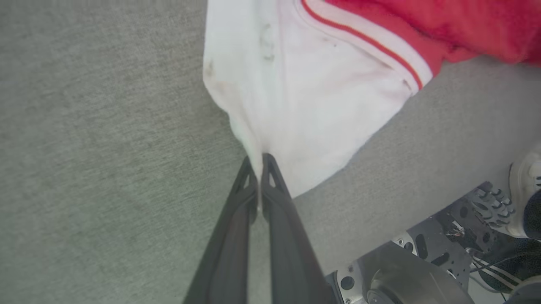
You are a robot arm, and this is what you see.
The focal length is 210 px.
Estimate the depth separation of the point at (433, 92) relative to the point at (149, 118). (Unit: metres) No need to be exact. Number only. 0.04
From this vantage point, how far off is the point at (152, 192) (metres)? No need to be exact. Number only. 0.11
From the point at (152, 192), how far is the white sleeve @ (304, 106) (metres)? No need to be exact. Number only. 0.09
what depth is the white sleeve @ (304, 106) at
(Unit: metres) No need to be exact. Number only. 0.11
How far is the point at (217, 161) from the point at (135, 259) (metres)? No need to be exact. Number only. 0.07
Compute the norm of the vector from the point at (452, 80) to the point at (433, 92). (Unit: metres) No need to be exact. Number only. 0.02
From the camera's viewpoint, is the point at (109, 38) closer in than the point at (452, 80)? yes
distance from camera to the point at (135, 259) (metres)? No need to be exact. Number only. 0.11
